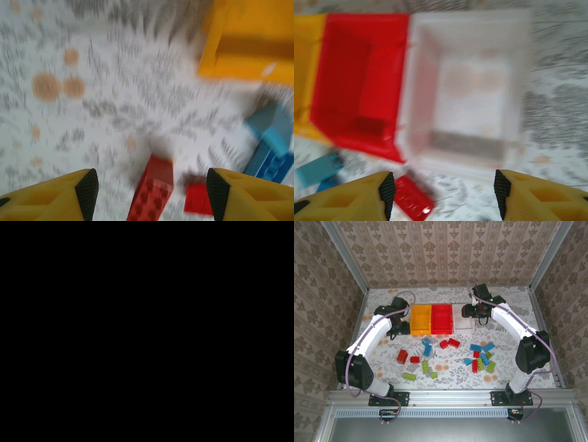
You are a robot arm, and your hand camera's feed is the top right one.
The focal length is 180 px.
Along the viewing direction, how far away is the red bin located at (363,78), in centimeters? I'd say 29.3 centimeters.
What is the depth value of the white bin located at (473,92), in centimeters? I'd estimate 24.7 centimeters.
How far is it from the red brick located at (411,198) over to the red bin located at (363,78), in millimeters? It comes to 199 millimeters.
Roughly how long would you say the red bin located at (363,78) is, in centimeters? Approximately 17.5 centimeters.
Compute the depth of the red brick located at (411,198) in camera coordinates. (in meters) Depth: 0.245 meters.
